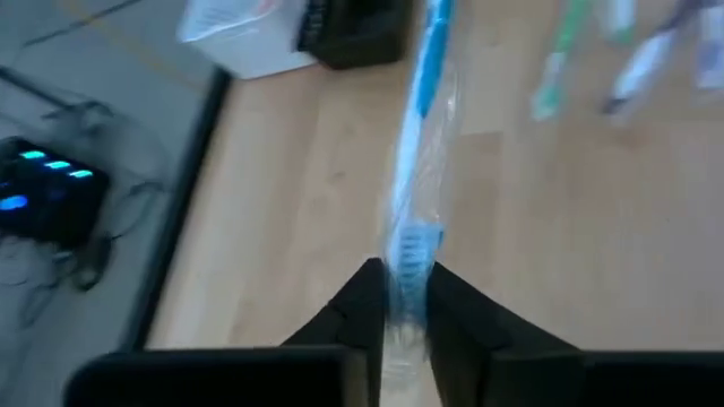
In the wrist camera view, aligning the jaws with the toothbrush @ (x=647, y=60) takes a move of one hundred eighty-nine millimetres right and sixty-six millimetres up.
